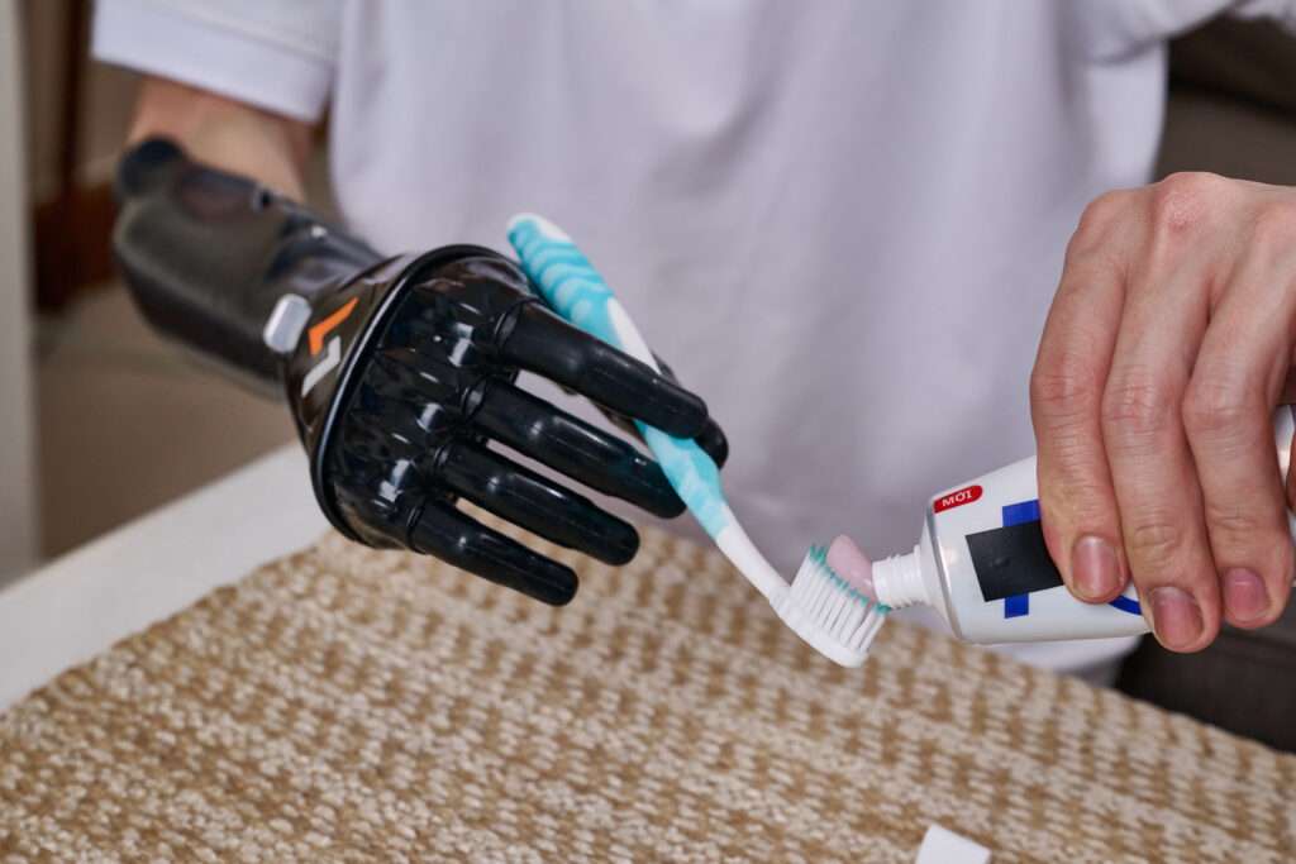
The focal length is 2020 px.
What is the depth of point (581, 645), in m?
0.680
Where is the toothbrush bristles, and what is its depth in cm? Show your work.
Location: (830, 610)
Opposite edges: (799, 569), (866, 655)
Span in pixels = sqrt((866 - 799)^2 + (655 - 569)^2) = 109 px
True span: about 3.2 cm
Distance = focal length * true span / span in pixels = 2020 * 3.2 / 109 = 59.3 cm
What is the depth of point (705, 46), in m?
0.798
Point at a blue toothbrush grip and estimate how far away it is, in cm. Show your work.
Location: (619, 333)
Opposite edges: (527, 216), (723, 525)
Span in pixels = sqrt((723 - 527)^2 + (525 - 216)^2) = 366 px
True span: about 11.5 cm
Distance = focal length * true span / span in pixels = 2020 * 11.5 / 366 = 63.5 cm
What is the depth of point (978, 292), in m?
0.824
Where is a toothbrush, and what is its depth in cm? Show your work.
Location: (691, 467)
Opposite edges: (517, 218), (858, 664)
Span in pixels = sqrt((858 - 517)^2 + (664 - 218)^2) = 561 px
True span: about 16.9 cm
Distance = focal length * true span / span in pixels = 2020 * 16.9 / 561 = 60.9 cm
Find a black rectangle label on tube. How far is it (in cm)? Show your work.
Location: (1013, 561)
Opposite edges: (968, 550), (1061, 574)
Span in pixels = sqrt((1061 - 968)^2 + (574 - 550)^2) = 96 px
True span: about 2.6 cm
Distance = focal length * true span / span in pixels = 2020 * 2.6 / 96 = 54.7 cm
